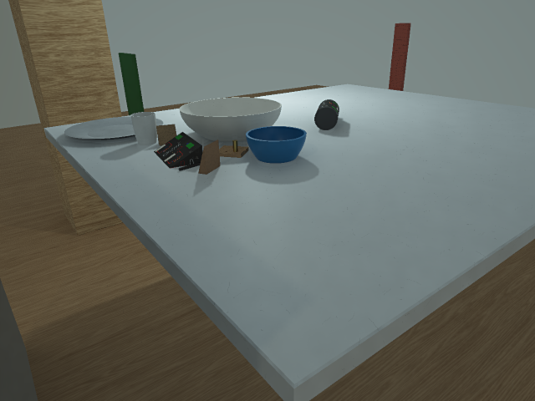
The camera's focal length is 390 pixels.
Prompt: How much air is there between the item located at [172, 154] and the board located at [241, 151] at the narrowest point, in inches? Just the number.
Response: 1.4

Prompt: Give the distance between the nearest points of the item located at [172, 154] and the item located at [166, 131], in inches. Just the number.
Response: 1.3

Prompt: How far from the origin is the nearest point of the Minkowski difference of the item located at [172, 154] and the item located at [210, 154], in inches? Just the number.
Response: 1.1

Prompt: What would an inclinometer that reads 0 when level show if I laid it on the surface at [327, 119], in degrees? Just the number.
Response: 90

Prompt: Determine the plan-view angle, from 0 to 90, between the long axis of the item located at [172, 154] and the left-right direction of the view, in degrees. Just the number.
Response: 62

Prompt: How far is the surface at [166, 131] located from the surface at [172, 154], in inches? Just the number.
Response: 5.5

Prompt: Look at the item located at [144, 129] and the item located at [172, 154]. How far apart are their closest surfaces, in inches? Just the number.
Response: 2.4

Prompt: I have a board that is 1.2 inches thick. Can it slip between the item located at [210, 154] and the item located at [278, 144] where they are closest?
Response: yes

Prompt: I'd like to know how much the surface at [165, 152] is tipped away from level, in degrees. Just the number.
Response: 27

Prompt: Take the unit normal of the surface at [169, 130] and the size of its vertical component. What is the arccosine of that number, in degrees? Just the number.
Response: 60

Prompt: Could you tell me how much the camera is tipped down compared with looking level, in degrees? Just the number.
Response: 24

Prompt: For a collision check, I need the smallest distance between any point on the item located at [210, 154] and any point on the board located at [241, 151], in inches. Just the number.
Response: 2.2

